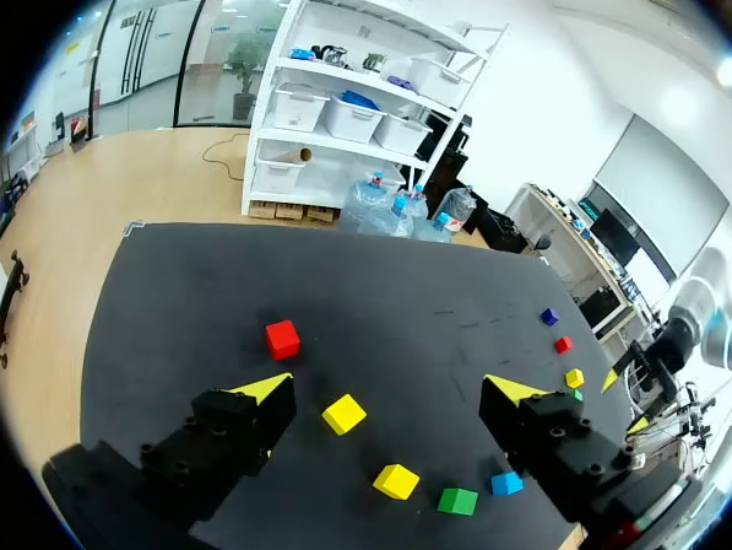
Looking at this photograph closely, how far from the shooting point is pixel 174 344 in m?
0.23

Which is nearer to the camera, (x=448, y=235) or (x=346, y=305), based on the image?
(x=346, y=305)

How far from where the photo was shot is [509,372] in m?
0.37

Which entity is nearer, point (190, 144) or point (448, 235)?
point (448, 235)

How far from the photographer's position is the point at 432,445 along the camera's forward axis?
0.25m

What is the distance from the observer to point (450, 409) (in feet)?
0.96

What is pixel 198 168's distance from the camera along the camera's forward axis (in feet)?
5.60

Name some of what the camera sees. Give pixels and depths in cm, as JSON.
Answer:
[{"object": "purple cube", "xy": [547, 316], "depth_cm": 50.6}]

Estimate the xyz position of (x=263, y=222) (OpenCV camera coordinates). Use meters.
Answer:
(-0.657, -0.332, 1.528)

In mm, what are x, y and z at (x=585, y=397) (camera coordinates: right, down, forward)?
(501, 281, 383)

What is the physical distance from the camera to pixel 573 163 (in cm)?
221.5

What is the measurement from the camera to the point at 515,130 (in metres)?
1.99

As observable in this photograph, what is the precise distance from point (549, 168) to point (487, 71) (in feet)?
6.21

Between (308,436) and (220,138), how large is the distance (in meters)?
2.98

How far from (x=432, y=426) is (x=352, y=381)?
0.12 metres

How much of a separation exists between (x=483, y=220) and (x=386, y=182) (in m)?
1.28

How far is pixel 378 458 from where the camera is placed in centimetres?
22.7

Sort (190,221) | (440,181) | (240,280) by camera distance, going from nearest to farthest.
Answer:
(240,280) → (190,221) → (440,181)
